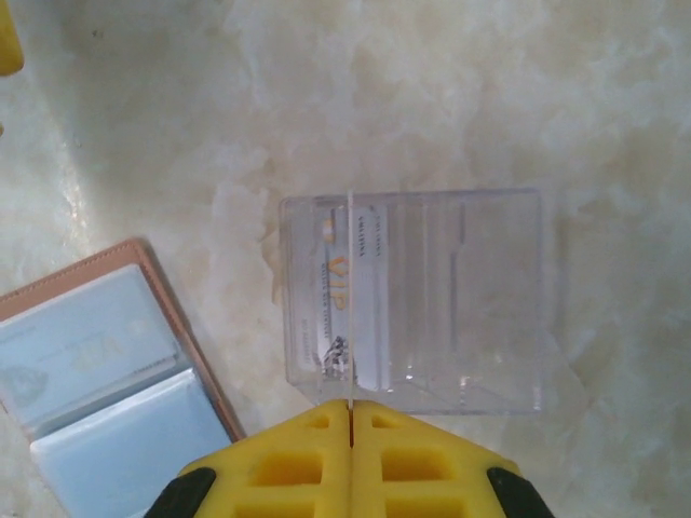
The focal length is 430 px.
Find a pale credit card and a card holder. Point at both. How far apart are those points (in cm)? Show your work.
Pale credit card: at (102, 337), depth: about 22.5 cm
Card holder: at (104, 367), depth: about 22.6 cm
Offset across the image: about 1.6 cm
Depth offset = 22.6 - 22.5 = 0.1 cm
Straight-line distance = sqrt(offset across the image^2 + depth offset^2) = sqrt(1.6^2 + 0.1^2) = 1.6 cm
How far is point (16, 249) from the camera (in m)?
0.226
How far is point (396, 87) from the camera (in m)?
0.237
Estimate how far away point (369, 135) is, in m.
0.237
